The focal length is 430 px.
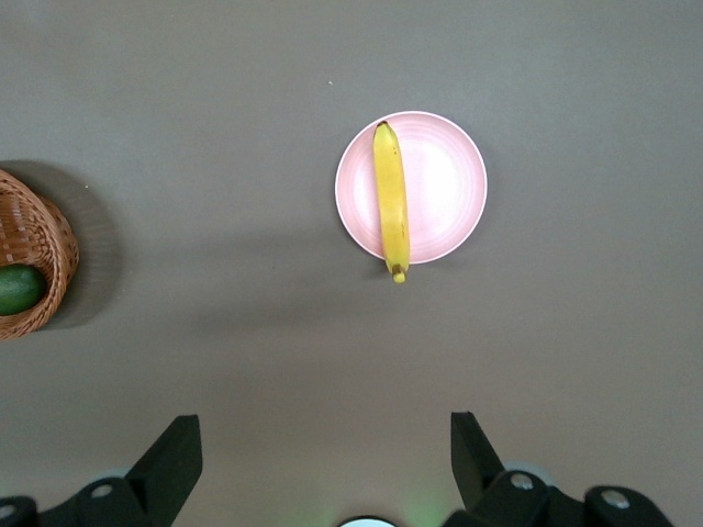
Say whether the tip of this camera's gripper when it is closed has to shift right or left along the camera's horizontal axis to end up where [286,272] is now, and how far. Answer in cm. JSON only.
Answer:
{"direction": "left", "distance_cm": 8.7}

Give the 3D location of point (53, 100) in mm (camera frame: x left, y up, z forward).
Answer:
(410, 225, 574)

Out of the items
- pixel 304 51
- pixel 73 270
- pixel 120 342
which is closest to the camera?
pixel 304 51

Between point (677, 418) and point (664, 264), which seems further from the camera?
point (677, 418)

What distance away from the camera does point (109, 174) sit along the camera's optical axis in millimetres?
592

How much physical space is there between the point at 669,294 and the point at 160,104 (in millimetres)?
746

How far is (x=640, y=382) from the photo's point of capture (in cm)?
61.8

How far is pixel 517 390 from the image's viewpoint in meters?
0.630

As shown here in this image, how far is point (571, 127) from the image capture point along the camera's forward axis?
54.7 centimetres

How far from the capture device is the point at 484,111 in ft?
1.799

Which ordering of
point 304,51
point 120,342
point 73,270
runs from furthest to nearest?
point 120,342, point 73,270, point 304,51

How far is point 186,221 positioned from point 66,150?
19.1 centimetres

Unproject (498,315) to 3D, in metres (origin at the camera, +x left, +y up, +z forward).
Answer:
(-0.206, -0.072, 0.607)

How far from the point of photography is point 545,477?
661mm

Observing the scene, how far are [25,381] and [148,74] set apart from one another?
0.519 meters

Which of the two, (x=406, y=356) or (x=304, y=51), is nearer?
(x=304, y=51)

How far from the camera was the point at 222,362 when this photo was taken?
25.44 inches

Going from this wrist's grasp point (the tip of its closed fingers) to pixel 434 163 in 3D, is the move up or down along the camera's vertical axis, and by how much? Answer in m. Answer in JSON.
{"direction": "up", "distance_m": 0.193}

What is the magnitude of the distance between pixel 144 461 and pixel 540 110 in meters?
0.580

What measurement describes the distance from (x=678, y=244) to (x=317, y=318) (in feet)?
1.664

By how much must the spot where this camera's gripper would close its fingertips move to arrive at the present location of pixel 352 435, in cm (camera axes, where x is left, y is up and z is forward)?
(-0.7, -20.6, 49.8)

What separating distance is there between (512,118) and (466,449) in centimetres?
51.9

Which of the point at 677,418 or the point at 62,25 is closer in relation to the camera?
the point at 62,25

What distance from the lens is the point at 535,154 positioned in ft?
1.826

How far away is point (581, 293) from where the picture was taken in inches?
23.36

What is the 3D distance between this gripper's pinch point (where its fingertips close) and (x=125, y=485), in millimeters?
74

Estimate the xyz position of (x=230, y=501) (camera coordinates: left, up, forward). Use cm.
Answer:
(20.7, -39.3, 70.2)
